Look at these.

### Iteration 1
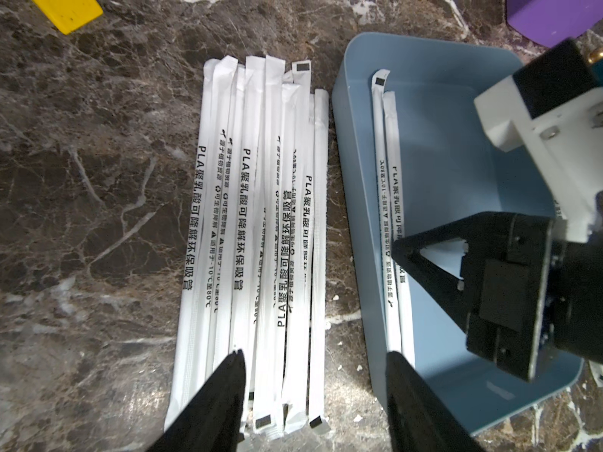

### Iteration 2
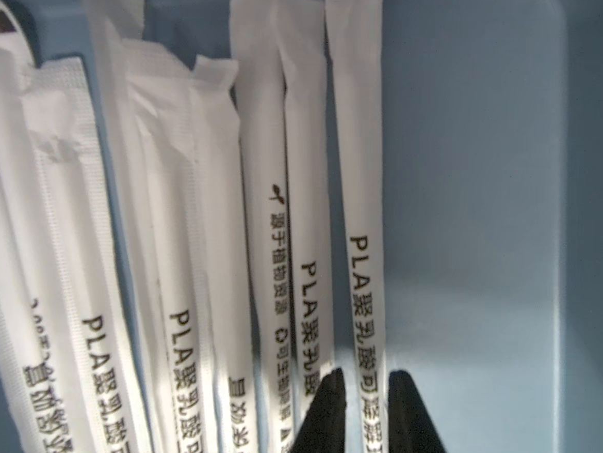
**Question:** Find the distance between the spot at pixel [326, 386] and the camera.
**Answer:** The camera is separated from the spot at pixel [326, 386] by 9.1 cm.

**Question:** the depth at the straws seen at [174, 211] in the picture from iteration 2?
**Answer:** By my estimate, the straws seen at [174, 211] in the picture from iteration 2 is 9.9 cm from the camera.

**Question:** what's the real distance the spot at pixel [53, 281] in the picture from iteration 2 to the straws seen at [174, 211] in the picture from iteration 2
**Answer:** Measured in 3D, the distance from the spot at pixel [53, 281] in the picture from iteration 2 to the straws seen at [174, 211] in the picture from iteration 2 is 3.9 cm.

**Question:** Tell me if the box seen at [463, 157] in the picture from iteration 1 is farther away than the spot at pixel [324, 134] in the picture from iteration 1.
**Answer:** yes

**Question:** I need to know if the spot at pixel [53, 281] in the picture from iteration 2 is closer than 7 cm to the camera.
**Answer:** no

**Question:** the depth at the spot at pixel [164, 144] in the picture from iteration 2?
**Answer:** The spot at pixel [164, 144] in the picture from iteration 2 sits 9.5 cm from the camera.

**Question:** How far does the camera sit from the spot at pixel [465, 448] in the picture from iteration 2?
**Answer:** The depth of the spot at pixel [465, 448] in the picture from iteration 2 is 11.5 cm.

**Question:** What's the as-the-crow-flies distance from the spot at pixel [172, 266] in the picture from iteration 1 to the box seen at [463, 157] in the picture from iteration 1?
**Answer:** The box seen at [463, 157] in the picture from iteration 1 lies at a distance from the spot at pixel [172, 266] in the picture from iteration 1 of about 26.5 cm.

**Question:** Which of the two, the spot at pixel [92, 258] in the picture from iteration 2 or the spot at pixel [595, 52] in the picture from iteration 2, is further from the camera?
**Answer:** Between the spot at pixel [92, 258] in the picture from iteration 2 and the spot at pixel [595, 52] in the picture from iteration 2, the more distant from the lens is the spot at pixel [92, 258] in the picture from iteration 2.

